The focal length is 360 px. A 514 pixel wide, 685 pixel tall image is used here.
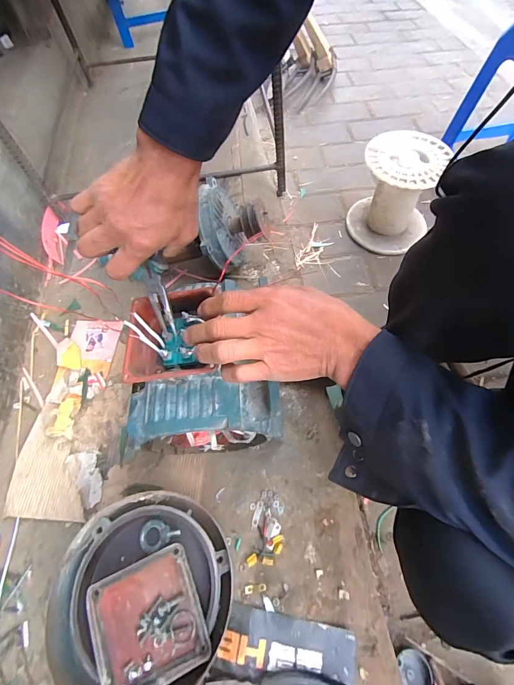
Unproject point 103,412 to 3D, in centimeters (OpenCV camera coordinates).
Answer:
(-24.9, 10.4, 61.0)

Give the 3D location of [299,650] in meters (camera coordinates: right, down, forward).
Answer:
(0.054, 0.366, 0.492)

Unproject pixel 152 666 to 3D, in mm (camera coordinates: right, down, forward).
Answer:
(-108, 332, 431)

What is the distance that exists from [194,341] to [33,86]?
92.0cm

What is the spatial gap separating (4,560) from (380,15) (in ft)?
8.396

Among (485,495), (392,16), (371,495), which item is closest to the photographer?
(485,495)

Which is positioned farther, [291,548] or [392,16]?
[392,16]

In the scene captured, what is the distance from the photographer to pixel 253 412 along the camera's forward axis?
1.462 feet

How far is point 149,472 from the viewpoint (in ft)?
1.849

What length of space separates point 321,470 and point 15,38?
1.339m

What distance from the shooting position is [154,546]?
0.483 metres

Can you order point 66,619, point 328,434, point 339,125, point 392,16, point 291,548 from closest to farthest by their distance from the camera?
point 66,619 < point 291,548 < point 328,434 < point 339,125 < point 392,16

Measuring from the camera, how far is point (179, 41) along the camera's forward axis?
0.234 metres

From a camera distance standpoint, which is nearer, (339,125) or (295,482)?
(295,482)

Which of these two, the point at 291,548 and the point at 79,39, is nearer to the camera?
the point at 291,548

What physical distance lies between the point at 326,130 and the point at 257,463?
1.198m

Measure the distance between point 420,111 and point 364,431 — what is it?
57.53 inches

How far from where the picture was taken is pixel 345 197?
1.044m

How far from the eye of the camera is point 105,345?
0.664 meters

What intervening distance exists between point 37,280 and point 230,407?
1.852ft

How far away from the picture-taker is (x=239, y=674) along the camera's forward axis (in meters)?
0.474

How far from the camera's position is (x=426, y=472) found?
269 millimetres

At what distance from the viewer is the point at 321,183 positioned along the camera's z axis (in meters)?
1.082
